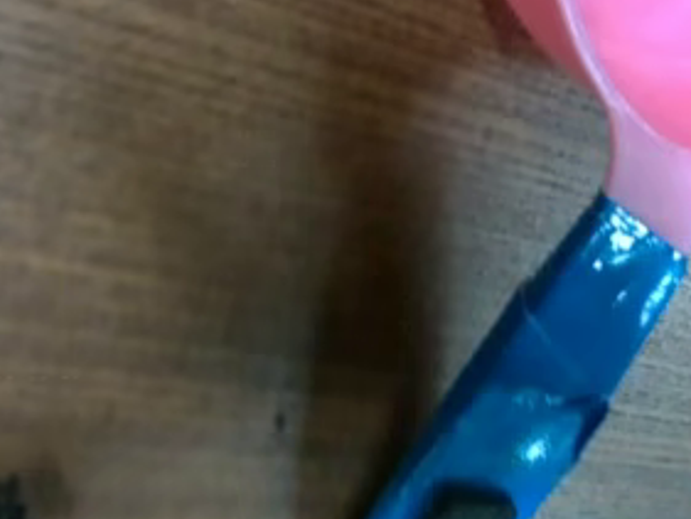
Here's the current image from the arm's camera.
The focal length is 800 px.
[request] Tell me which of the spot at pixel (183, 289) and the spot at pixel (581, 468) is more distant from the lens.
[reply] The spot at pixel (581, 468), I'd say.
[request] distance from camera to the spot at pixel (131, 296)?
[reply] Depth: 10.1 cm.
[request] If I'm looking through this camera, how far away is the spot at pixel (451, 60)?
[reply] Somewhere near 10.4 cm.
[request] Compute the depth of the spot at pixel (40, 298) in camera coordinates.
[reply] I'd say 9.8 cm.
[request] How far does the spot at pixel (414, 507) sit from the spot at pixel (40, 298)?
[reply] roughly 5.4 cm
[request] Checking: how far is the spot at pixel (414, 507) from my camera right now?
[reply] Looks like 10.6 cm.
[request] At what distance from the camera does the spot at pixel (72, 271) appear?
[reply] That's 9.8 cm.
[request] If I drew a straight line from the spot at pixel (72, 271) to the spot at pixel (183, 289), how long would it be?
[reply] Just about 1.3 cm.
